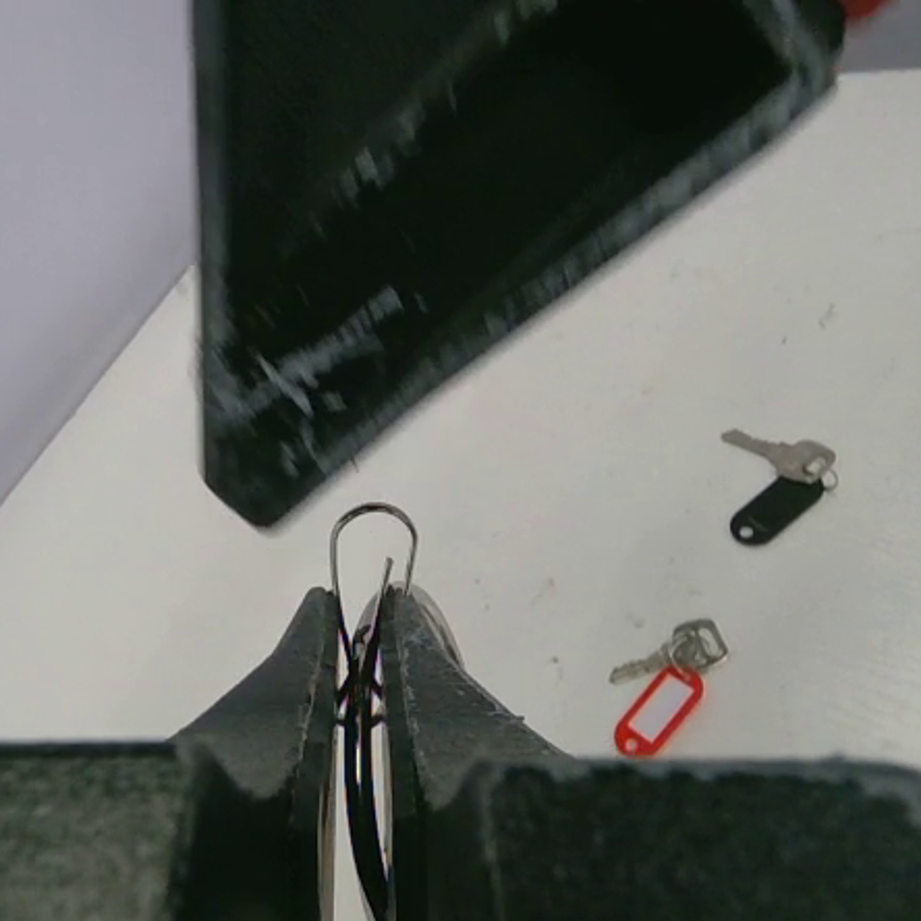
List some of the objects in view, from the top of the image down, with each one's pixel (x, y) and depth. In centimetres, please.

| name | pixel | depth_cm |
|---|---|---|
| key with black tag | [805, 471] | 38.4 |
| key with red tag | [673, 695] | 35.8 |

